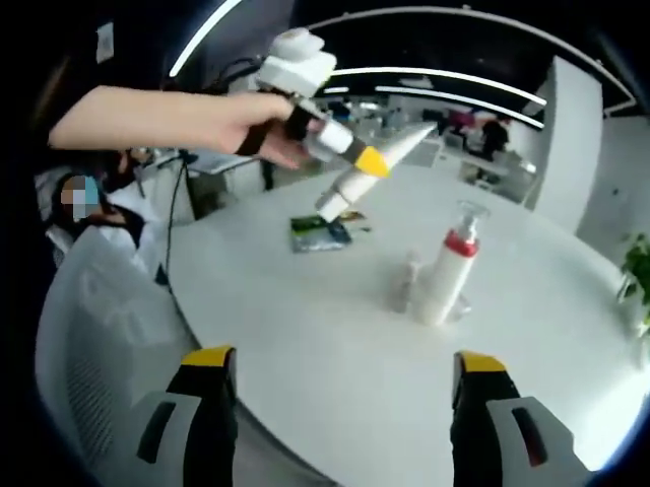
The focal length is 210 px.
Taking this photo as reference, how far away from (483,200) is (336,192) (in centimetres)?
79.4

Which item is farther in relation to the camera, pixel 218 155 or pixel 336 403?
pixel 218 155

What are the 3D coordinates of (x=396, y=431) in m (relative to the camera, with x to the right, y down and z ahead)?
(0.059, 0.177, 0.154)

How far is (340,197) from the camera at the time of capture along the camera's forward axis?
246 millimetres

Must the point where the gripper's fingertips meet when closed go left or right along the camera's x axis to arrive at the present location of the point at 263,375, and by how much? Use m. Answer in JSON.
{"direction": "left", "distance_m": 0.094}

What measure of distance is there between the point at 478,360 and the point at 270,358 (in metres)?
0.219

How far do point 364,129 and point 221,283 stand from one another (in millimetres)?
3167

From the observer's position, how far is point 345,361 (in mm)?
226

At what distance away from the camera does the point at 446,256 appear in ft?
0.692

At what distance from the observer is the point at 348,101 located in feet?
12.234

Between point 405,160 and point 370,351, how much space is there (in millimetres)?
1842

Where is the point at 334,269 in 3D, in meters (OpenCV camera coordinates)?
(-0.005, 0.026, 0.360)

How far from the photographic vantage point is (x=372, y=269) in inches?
14.27

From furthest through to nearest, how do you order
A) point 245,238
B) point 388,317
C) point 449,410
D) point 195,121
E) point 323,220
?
point 323,220 → point 245,238 → point 388,317 → point 449,410 → point 195,121

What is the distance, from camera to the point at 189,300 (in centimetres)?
28.4

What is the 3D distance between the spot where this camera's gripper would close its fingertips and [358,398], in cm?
11.4

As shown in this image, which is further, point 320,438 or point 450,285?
point 450,285

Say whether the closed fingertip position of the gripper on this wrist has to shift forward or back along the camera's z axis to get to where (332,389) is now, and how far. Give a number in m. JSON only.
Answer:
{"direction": "forward", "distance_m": 0.070}

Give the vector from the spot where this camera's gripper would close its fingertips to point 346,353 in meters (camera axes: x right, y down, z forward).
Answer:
(0.000, 0.062, 0.107)

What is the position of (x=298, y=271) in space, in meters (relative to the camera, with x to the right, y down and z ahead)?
(-0.065, 0.029, 0.353)

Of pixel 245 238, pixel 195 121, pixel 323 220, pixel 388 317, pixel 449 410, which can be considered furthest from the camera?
pixel 323 220

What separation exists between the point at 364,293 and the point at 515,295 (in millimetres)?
298

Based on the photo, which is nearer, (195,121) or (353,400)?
(195,121)

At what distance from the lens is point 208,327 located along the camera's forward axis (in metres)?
0.249

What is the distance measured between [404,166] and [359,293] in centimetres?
98.2

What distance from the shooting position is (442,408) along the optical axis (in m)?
0.169

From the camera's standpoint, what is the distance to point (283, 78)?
0.145m
